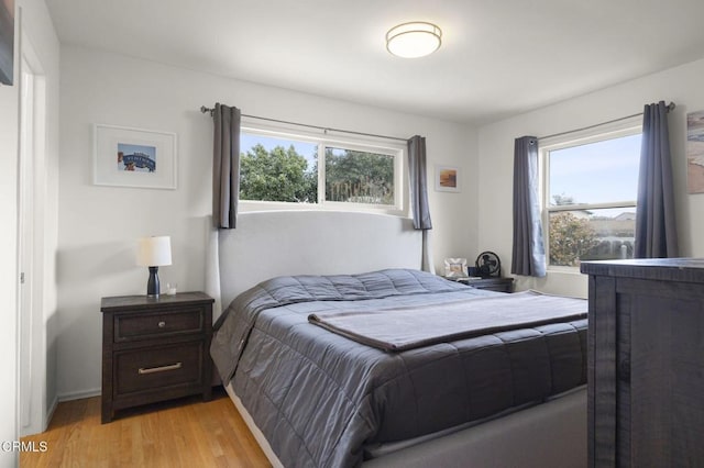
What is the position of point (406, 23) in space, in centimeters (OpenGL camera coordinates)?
(33, 126, -239)

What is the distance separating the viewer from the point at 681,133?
9.83 ft

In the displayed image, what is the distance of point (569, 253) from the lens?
386 cm

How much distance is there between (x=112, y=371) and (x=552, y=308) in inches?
104

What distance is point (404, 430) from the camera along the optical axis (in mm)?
1371

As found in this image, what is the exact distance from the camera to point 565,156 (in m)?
3.93

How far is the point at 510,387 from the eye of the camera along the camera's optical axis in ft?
5.30

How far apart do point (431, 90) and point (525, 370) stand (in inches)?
103

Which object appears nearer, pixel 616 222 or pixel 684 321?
pixel 684 321

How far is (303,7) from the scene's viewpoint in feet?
7.45

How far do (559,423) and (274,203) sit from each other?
2.57 meters

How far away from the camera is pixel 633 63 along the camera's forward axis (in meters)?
2.95

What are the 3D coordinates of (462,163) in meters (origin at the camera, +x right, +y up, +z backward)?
(1.26, 0.81, -4.57)

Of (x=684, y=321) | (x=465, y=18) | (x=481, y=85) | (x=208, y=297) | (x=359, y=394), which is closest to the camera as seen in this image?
(x=684, y=321)

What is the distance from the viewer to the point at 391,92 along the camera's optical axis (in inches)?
141

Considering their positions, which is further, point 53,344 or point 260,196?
point 260,196

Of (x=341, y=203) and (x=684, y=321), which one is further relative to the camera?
(x=341, y=203)

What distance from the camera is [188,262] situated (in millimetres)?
3068

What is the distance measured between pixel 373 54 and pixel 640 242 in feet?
8.13

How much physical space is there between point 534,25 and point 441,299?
188 cm

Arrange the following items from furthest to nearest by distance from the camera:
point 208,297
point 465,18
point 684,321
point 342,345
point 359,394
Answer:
point 208,297
point 465,18
point 342,345
point 359,394
point 684,321

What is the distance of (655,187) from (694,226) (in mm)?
390

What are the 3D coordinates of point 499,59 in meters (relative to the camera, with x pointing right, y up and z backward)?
(1.07, 1.27, -2.91)
